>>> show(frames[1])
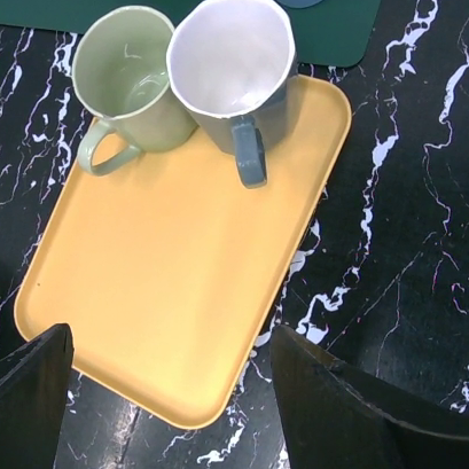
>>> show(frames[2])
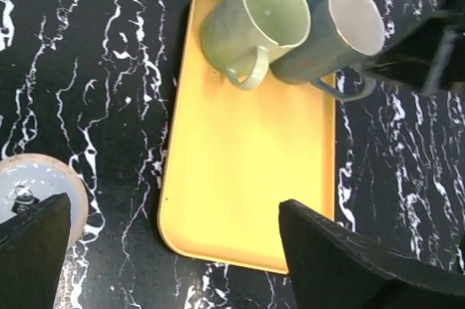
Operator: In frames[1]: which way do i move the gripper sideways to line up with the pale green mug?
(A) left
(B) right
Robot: A
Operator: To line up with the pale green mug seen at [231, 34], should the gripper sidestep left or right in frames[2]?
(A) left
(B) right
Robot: B
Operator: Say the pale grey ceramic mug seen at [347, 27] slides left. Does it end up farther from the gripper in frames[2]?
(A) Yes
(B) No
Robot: B
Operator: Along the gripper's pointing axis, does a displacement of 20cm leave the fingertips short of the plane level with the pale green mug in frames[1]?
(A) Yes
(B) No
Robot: A
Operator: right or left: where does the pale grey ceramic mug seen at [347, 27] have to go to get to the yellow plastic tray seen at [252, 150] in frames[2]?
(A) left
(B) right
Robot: A
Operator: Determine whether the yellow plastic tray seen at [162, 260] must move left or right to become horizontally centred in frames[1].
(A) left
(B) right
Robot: B
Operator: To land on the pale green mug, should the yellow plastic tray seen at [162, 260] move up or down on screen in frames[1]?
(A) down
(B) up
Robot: B
